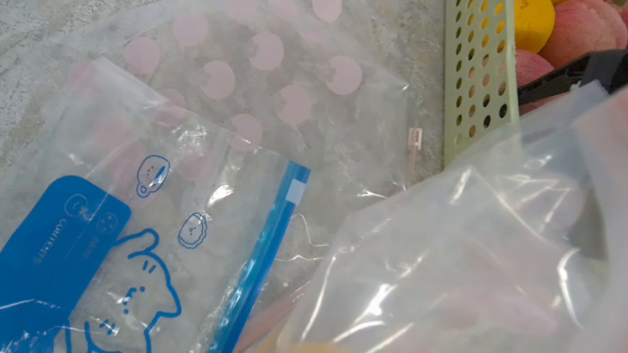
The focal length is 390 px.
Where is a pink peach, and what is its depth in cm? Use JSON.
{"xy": [590, 28], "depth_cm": 30.8}
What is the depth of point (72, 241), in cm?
22.0
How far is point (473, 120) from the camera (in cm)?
27.0
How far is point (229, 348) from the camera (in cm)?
23.0
